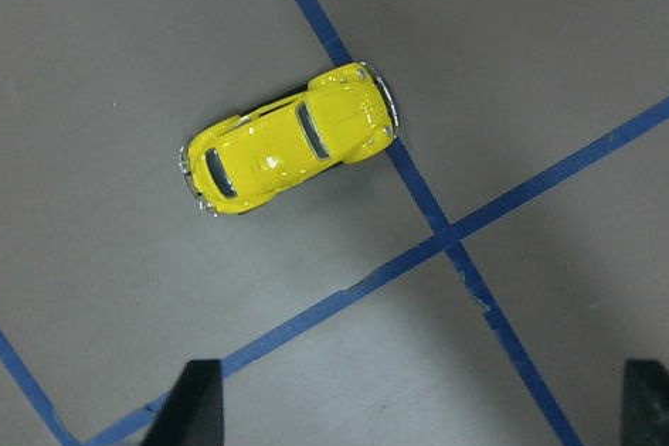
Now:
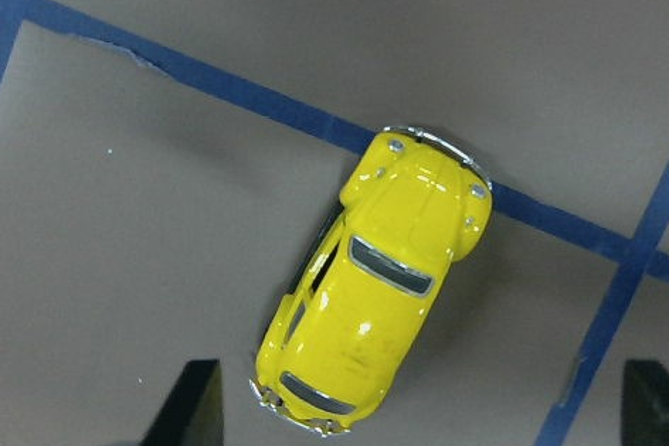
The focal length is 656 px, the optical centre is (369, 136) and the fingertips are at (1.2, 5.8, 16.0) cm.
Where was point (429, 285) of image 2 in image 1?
[326, 158]
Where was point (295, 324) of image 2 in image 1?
[232, 130]
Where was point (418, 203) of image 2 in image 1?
[351, 112]
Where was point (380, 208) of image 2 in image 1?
[329, 99]
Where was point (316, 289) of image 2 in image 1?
[260, 117]
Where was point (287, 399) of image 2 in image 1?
[197, 170]
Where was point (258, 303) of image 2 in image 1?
[214, 110]
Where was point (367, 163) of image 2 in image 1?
[339, 71]
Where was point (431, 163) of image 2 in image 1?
[373, 98]
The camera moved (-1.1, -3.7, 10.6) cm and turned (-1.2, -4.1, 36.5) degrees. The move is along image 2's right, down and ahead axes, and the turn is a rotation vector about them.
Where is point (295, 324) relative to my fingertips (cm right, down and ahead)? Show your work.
Match in image 1: (232, 130)
Lens distortion: small
Corrected for the turn = (232, 130) rotated by (1.2, 4.1, -36.5) degrees = (296, 185)
Parallax in y = 185 - 324 = -139 px
Pixels from centre = 185 - 136 = 49 px
Depth = (focal length * move down - pixels from centre * move ahead) / parallax = (656 * (-3.7) - 49 * 10.6) / (-139) = (-2427.2 - 519.4) / (-139) = -2946.6 / (-139) = 21.2 cm
Right of the camera = (x - centre x) * depth / focal length = (295 - 369) * 21.2 / 656 = -2.4 cm
Down from the camera = (y - centre y) * depth / focal length = (324 - 136) * 21.2 / 656 = 6.1 cm
From the fingertips = (right, down, depth) - fingertips = (-2.4, 6.1, 21.2) - (1.2, 5.8, 16.0) = (-3.6, 0.3, 5.2) cm
Would closing now pinch that exact spot? no
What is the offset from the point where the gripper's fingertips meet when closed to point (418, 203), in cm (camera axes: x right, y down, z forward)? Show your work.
Match in image 1: (351, 112)
Lens distortion: small
Corrected for the turn = (351, 112) rotated by (1.2, 4.1, -36.5) degrees = (380, 100)
Parallax in y = 100 - 203 = -103 px
Pixels from centre = 100 - 136 = -36 px
Depth = (focal length * move down - pixels from centre * move ahead) / parallax = (656 * (-3.7) - (-36) * 10.6) / (-103) = (-2427.2 - (-381.6)) / (-103) = -2045.6 / (-103) = 19.9 cm
Right of the camera = (x - centre x) * depth / focal length = (418 - 369) * 19.9 / 656 = 1.5 cm
Down from the camera = (y - centre y) * depth / focal length = (203 - 136) * 19.9 / 656 = 2.0 cm
From the fingertips = (right, down, depth) - fingertips = (1.5, 2.0, 19.9) - (1.2, 5.8, 16.0) = (0.3, -3.8, 3.9) cm
Would closing now pinch that exact spot? no
